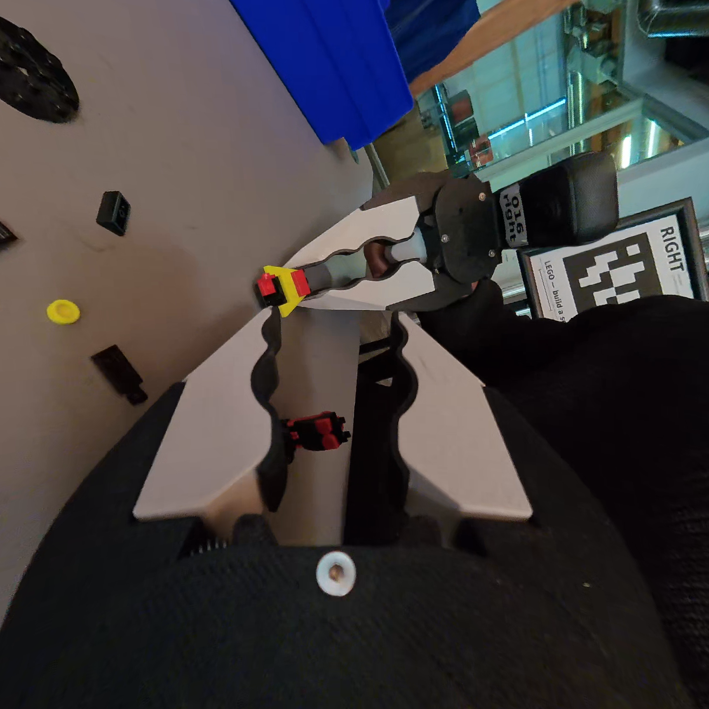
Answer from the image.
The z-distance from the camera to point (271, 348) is 106 mm.
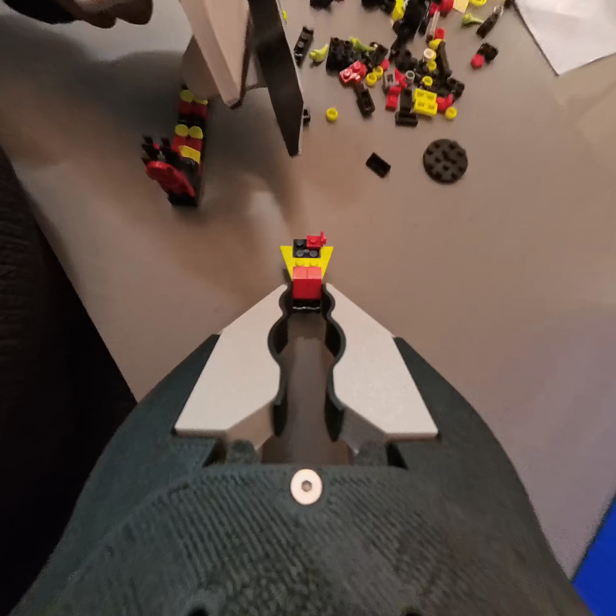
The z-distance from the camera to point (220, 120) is 172 mm.
